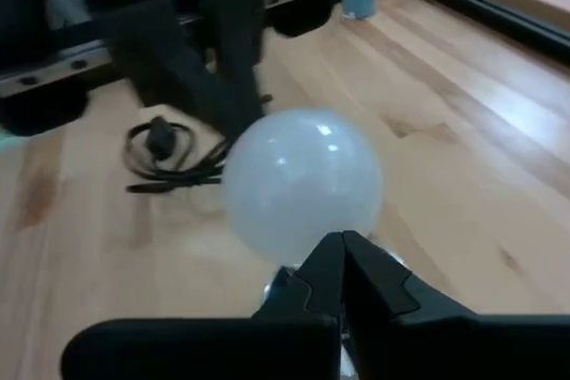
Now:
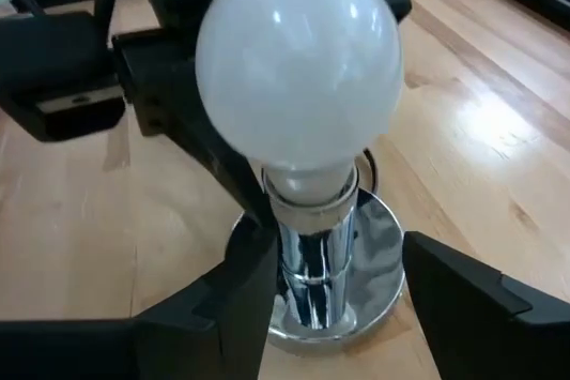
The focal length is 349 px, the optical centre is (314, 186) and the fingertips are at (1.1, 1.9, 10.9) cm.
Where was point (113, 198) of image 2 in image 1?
[141, 275]
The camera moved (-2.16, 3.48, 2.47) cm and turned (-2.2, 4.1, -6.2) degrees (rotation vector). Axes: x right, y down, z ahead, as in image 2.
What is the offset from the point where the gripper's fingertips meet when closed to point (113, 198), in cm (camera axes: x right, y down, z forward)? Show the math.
In image 1: (141, 275)
Lens distortion: small
Corrected for the turn = (141, 275) rotated by (2.2, -4.1, 6.2) degrees = (102, 243)
Parallax in y = 243 - 198 = 45 px
Pixels from centre = 243 - 186 = 57 px
Depth = (focal length · move down - pixels from centre · move ahead) / parallax = (349 · 3.48 - 57 · 2.47) / 45 = (1214.52 - 140.79) / 45 = 1073.73 / 45 = 23.9 cm
Right of the camera = (x - centre x) · depth / focal length = (113 - 314) · 23.9 / 349 = -13.8 cm
Down from the camera = (y - centre y) · depth / focal length = (198 - 186) · 23.9 / 349 = 0.8 cm
From the fingertips = (right, down, depth) - fingertips = (-13.8, 0.8, 23.9) - (1.1, 1.9, 10.9) = (-14.9, -1.1, 13.0) cm
Is that point where the fingertips would close? no
